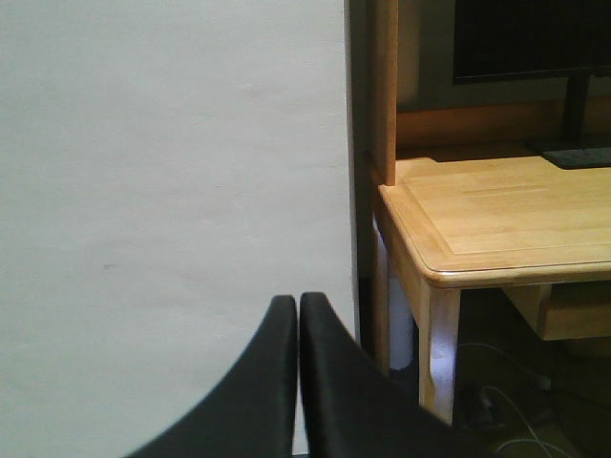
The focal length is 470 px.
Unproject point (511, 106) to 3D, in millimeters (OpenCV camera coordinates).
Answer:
(438, -206, 975)

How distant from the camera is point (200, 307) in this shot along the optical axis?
0.907m

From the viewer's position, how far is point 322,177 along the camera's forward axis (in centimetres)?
80.8

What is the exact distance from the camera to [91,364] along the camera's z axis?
96.0 centimetres

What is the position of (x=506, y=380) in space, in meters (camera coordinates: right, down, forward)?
(0.585, 0.481, 1.333)

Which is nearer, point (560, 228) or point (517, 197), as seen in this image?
point (560, 228)

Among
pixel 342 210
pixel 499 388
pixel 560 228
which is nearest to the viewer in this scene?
pixel 560 228

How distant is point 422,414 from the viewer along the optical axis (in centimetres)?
6.9

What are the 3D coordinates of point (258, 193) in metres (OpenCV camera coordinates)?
(-0.065, -0.025, 0.820)

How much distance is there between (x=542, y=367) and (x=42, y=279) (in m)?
1.306

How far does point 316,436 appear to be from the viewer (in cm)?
7.7

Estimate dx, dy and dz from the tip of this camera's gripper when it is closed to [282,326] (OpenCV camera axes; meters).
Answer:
(-0.003, -0.005, -0.022)

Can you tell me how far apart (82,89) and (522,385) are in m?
1.297

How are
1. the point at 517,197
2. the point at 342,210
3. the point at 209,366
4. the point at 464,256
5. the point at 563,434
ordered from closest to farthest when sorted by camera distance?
1. the point at 464,256
2. the point at 517,197
3. the point at 342,210
4. the point at 209,366
5. the point at 563,434

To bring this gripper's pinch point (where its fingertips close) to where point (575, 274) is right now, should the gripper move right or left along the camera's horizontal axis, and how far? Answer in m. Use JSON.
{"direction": "right", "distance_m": 0.316}

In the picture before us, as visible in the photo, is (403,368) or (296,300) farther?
(403,368)

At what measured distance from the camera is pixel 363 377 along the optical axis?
0.262ft

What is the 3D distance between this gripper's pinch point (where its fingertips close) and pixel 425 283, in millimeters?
483

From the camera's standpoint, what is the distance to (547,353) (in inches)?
55.45

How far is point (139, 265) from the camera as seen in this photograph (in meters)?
0.874

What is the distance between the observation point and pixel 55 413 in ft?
3.317

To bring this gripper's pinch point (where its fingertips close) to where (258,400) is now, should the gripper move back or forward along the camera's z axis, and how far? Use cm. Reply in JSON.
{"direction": "back", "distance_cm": 4.8}

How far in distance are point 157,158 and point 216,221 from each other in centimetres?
14.7

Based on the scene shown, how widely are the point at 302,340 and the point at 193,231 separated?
0.771 meters

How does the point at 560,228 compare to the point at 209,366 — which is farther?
the point at 209,366

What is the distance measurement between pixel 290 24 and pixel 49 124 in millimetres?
422
